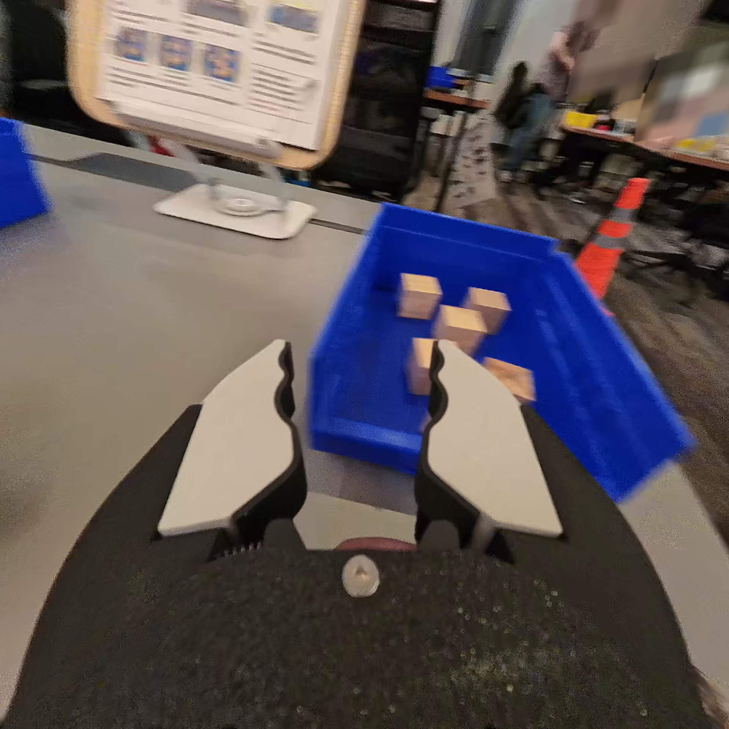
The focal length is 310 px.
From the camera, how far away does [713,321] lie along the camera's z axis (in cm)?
205.3

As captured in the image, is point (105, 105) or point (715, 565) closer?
point (715, 565)

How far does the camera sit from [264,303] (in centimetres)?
36.3

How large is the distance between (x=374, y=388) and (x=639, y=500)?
0.239 m

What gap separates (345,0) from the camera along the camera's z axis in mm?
341

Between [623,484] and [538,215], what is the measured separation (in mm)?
3741

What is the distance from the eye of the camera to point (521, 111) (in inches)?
174.58

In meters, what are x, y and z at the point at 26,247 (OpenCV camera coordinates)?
(-0.410, -0.142, 0.371)

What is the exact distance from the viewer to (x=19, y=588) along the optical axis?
16.2 cm

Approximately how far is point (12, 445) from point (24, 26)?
1.922 metres

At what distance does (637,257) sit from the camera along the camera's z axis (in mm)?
2637

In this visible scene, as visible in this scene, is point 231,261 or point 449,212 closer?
point 231,261

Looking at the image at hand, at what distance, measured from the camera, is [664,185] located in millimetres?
3495

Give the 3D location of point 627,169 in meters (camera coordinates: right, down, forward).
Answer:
(3.393, -2.520, 3.953)

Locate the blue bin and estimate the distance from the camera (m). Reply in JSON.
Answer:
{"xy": [355, 394], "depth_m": 0.285}

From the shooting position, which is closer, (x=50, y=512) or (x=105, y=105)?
(x=50, y=512)

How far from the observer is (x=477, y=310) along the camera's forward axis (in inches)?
14.17

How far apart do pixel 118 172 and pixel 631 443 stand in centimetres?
84.5
